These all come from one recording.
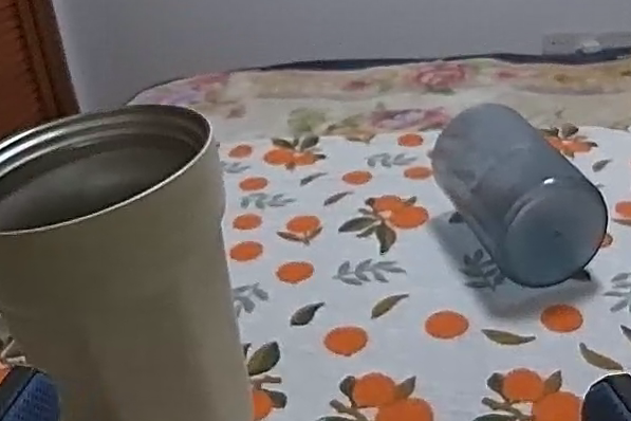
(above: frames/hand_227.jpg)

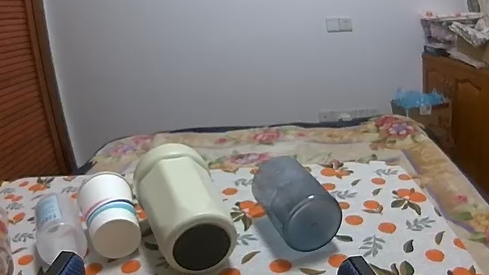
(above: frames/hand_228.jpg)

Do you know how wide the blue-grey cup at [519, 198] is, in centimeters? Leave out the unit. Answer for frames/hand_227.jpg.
6.2
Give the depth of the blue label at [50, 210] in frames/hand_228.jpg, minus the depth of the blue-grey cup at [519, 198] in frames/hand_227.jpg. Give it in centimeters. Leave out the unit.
5.7
